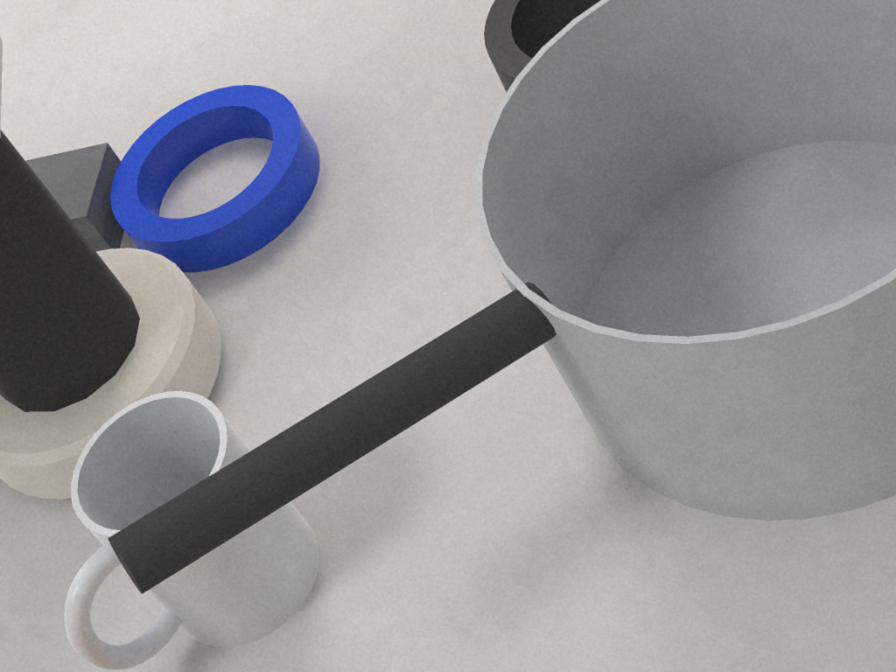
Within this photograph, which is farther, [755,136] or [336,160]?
[336,160]

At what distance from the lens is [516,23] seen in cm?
84.2

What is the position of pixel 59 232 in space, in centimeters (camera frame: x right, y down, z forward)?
(-16.7, -4.5, 76.6)

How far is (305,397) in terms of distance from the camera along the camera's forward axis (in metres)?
0.80

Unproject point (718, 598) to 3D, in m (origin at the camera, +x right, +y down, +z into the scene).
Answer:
(0.100, 0.097, 0.660)

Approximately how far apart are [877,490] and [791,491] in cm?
3.2

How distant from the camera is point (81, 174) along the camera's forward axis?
911 mm

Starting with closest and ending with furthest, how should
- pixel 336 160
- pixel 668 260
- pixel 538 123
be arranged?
pixel 538 123
pixel 668 260
pixel 336 160

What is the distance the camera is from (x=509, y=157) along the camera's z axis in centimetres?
70.2

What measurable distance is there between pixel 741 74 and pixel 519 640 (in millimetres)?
256

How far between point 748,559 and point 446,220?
249 millimetres

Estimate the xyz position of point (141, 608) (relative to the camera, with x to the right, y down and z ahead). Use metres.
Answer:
(-0.131, 0.116, 0.759)

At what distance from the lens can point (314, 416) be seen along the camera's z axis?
60.9cm

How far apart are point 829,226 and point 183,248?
313 millimetres

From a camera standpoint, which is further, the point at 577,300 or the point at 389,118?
the point at 389,118

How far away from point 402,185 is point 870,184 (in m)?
0.23

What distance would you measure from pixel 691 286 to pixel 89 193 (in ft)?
1.06

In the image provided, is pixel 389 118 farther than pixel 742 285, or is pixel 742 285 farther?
pixel 389 118

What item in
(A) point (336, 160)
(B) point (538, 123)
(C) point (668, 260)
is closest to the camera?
(B) point (538, 123)

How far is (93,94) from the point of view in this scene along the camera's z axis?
3.311 ft

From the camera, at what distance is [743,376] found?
599mm

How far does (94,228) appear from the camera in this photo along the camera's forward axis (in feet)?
2.94

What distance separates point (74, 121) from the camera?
1.00m
